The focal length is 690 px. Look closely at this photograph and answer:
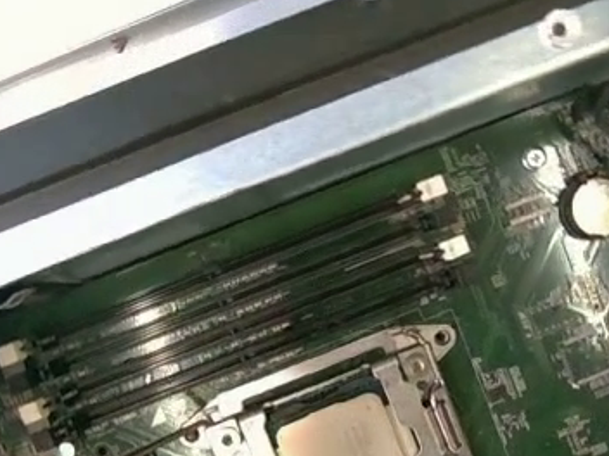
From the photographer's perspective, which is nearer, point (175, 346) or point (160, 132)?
point (160, 132)

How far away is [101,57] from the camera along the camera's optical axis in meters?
0.273

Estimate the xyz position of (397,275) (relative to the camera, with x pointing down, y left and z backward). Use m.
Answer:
(0.017, -0.032, -0.238)

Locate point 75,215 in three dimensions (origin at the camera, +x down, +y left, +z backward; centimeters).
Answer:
(-0.2, 3.0, -9.2)

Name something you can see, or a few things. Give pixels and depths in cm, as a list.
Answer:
- green motherboard [597,327]: 23.9 cm

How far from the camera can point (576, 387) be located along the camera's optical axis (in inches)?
9.37

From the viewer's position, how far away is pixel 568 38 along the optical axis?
0.091 meters

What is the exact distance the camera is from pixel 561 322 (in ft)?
0.784

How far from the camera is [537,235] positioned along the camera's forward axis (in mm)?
240

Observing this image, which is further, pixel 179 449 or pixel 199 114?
pixel 179 449

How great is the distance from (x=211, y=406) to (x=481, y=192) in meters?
0.121

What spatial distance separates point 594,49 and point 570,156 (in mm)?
159

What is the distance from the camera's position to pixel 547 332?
23.9 centimetres

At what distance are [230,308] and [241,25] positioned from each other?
11.1 centimetres

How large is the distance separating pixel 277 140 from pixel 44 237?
3.3 cm

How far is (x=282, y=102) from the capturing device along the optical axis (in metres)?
0.092

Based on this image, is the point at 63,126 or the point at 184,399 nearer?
the point at 63,126

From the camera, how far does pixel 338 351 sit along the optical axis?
239 millimetres
